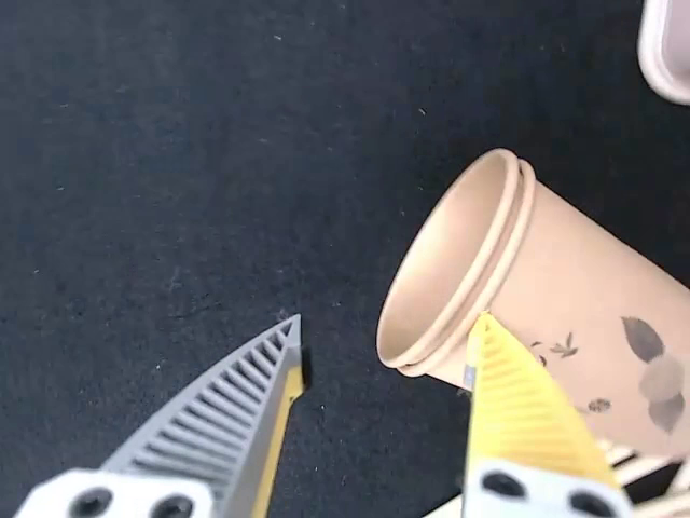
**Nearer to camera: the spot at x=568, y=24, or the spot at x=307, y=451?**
The spot at x=568, y=24.

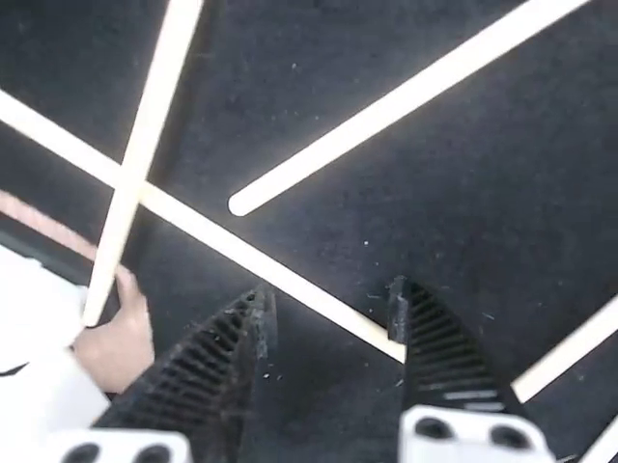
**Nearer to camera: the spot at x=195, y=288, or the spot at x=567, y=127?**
The spot at x=567, y=127.

